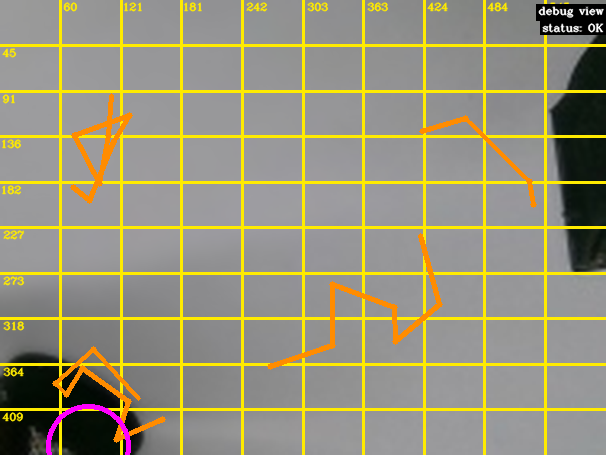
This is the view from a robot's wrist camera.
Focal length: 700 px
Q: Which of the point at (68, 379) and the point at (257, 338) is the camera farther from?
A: The point at (68, 379) sits farther back.
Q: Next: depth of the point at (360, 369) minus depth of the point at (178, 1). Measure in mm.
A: The point at (360, 369) sits 71 millimeters further back.
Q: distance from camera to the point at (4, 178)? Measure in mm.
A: Maybe 268 millimeters.
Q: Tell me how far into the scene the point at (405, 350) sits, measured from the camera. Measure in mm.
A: 246 millimeters.
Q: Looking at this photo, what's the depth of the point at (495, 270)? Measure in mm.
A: 210 millimeters, roughly.
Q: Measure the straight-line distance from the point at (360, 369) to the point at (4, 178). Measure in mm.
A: My estimate is 156 millimeters.
